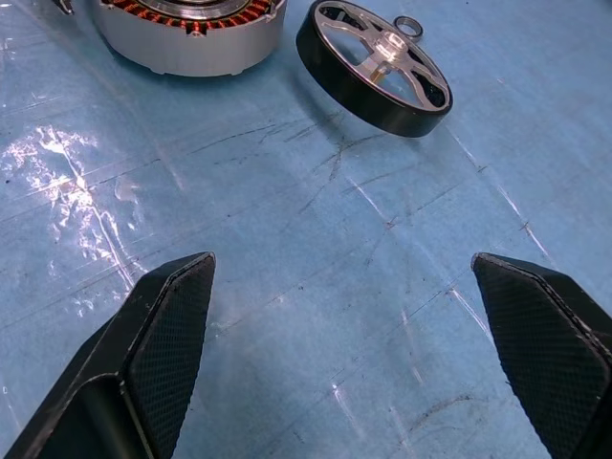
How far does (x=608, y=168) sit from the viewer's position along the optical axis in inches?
8.79

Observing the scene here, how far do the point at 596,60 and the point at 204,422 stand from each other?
349mm

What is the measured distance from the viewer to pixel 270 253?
0.483 ft

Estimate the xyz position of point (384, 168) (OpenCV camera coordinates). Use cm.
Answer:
(4.0, -3.0, 18.1)

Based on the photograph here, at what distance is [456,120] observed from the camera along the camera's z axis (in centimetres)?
20.9

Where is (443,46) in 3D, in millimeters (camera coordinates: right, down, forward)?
(90, -118, 238)

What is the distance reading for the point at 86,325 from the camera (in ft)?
0.397

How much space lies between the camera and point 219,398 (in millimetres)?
121

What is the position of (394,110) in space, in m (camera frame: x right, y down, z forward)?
(0.039, -0.051, 0.158)

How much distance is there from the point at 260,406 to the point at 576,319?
0.307 feet

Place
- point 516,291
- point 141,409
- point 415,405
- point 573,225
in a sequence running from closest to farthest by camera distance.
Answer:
point 141,409 → point 516,291 → point 415,405 → point 573,225

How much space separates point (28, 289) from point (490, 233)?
0.189m

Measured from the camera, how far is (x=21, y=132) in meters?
0.145

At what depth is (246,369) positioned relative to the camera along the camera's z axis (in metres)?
0.126

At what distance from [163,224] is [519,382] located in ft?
0.402

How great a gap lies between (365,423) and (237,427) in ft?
0.143

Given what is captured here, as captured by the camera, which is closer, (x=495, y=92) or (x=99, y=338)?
(x=99, y=338)

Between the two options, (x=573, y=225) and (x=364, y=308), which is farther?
(x=573, y=225)

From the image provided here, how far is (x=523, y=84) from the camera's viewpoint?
0.241 m

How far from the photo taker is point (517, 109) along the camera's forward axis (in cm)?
22.8

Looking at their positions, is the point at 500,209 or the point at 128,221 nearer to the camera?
the point at 128,221

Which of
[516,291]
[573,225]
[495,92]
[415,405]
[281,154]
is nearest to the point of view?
[516,291]

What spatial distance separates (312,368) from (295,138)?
102 mm
